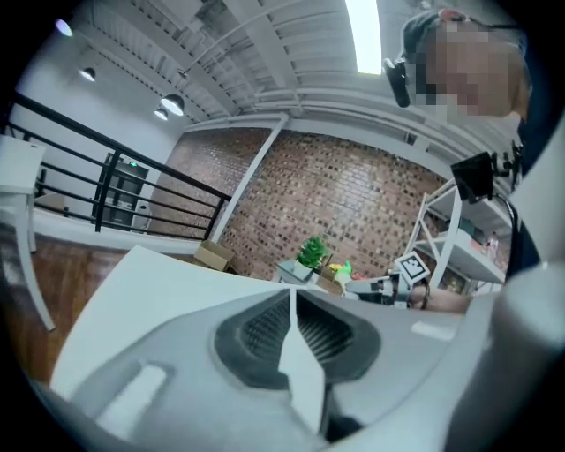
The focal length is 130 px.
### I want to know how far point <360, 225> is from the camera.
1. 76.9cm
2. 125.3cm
2.

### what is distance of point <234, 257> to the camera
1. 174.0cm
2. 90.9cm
1.

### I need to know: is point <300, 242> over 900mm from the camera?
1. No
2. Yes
2.

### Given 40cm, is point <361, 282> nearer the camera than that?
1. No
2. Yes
2.

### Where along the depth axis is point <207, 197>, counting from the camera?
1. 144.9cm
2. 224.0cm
2.

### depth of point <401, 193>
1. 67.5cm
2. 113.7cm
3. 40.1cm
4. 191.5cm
2.

